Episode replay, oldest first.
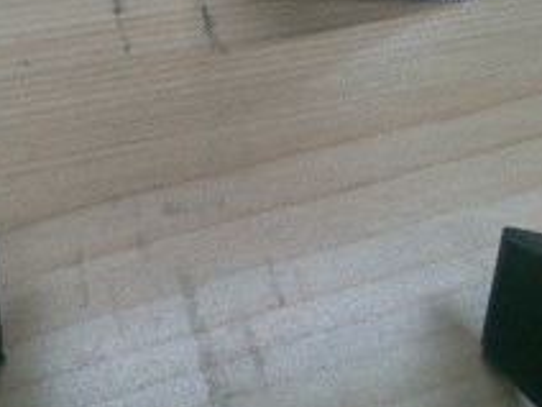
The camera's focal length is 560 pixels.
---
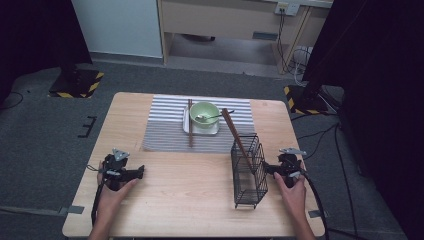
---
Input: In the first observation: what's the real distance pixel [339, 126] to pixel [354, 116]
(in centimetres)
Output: 0.5cm.
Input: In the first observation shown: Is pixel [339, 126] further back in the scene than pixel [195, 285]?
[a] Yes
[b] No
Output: a
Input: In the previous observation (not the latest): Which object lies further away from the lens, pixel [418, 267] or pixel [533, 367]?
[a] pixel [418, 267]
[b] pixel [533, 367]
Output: a
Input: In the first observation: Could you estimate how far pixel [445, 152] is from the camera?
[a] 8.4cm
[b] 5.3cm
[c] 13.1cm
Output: c
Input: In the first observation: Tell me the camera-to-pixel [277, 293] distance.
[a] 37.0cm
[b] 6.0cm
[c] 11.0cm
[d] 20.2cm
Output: c
